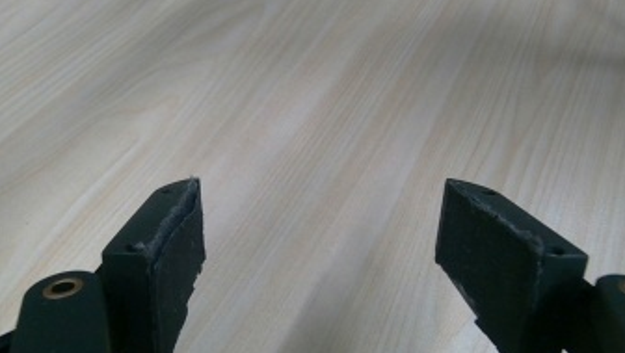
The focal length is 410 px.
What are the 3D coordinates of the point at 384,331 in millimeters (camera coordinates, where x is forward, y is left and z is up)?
(148, -26, -57)

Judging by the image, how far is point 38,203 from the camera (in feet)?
0.56

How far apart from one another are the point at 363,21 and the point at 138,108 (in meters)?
0.14

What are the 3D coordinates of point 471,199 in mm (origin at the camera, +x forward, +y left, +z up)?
(90, -35, -5)

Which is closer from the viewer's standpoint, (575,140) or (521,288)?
(521,288)

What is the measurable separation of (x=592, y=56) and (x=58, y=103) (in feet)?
0.98

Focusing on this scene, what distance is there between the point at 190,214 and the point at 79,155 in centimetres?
13.2

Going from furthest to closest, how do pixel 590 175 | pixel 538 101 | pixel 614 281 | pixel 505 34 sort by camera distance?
pixel 505 34 > pixel 538 101 > pixel 590 175 > pixel 614 281

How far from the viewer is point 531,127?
0.21m

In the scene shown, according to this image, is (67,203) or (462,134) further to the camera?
(462,134)

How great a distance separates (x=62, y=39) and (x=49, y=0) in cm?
4.7

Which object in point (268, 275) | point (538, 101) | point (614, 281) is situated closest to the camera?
point (614, 281)

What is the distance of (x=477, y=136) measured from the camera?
203 mm

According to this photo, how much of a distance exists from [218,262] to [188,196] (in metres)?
0.08

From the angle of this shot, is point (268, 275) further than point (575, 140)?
No

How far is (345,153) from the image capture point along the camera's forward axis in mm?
194

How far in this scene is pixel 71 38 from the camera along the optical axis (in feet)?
0.78

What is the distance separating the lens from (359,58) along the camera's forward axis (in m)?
0.23

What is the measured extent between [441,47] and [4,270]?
24.5cm

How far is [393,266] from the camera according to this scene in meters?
0.16

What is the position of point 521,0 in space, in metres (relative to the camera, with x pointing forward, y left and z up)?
(0.271, -0.135, 0.114)

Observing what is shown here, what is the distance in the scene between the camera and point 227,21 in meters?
0.25

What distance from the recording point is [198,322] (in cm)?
14.6
